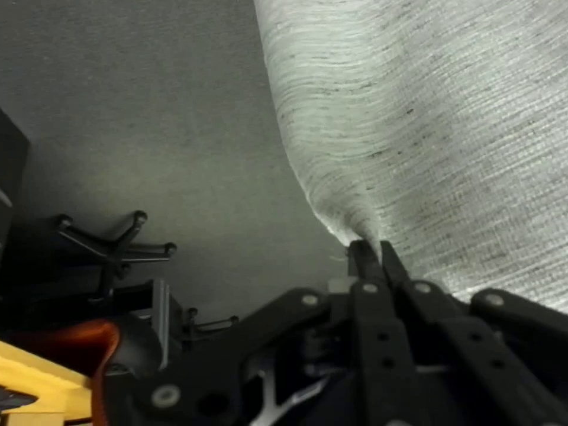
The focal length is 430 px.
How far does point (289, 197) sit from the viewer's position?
210.8cm

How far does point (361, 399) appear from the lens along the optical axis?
78 millimetres

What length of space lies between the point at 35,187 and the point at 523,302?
207.2cm

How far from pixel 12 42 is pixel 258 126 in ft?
2.728

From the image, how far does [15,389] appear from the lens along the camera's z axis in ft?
5.029

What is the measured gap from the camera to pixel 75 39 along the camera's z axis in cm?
132.8

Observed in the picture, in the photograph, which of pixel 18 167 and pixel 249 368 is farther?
pixel 18 167

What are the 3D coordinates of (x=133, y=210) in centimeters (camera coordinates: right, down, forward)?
(-70.7, -1.0, 204.9)

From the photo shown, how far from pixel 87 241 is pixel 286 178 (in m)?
1.025

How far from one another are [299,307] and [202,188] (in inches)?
74.98

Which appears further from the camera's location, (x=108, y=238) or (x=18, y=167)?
(x=108, y=238)

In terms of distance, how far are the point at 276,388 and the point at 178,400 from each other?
0.034 metres

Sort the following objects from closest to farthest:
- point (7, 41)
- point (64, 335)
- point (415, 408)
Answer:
point (415, 408) < point (7, 41) < point (64, 335)

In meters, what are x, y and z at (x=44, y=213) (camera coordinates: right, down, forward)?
(-1.097, 0.001, 2.000)

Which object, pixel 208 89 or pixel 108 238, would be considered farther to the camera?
pixel 108 238

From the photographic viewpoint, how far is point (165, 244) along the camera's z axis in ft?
7.609

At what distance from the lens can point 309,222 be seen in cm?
229.0

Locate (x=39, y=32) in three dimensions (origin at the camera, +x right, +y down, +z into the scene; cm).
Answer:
(-72.3, -53.6, 129.8)

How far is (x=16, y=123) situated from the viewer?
5.145 feet

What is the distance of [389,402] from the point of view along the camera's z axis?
0.075 meters

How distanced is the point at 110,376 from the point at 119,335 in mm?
157

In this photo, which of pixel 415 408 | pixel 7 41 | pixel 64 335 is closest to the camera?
pixel 415 408

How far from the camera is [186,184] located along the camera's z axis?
194.2 cm
